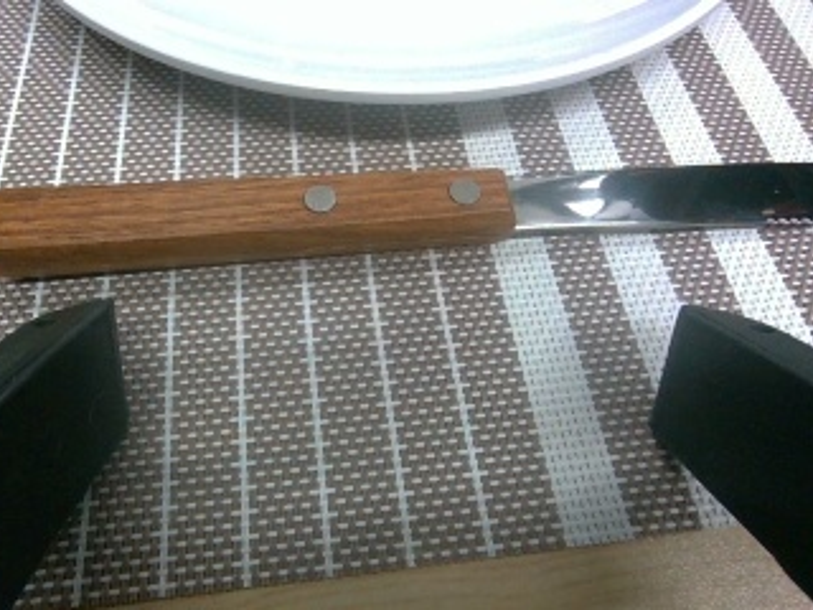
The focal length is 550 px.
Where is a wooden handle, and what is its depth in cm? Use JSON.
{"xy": [54, 232], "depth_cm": 9.8}
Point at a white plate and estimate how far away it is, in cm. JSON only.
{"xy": [384, 52], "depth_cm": 12.6}
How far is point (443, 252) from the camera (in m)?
0.110
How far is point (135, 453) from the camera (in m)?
0.093
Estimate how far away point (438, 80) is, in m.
0.107
